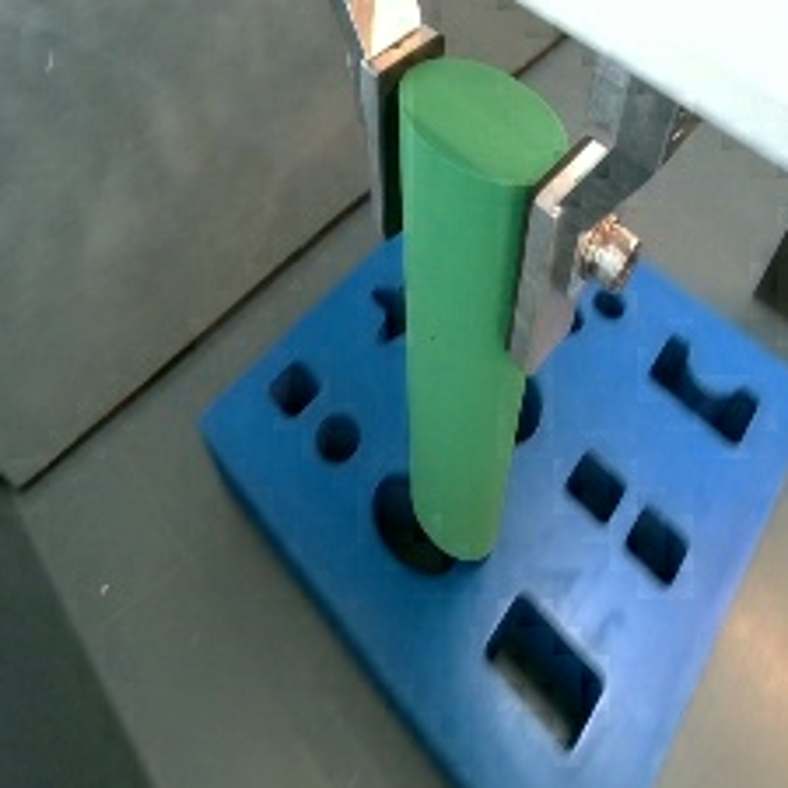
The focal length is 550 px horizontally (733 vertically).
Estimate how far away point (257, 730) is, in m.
0.251
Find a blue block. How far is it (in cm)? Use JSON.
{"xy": [555, 677], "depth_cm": 25.1}
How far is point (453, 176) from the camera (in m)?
0.121
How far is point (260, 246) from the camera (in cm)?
37.0
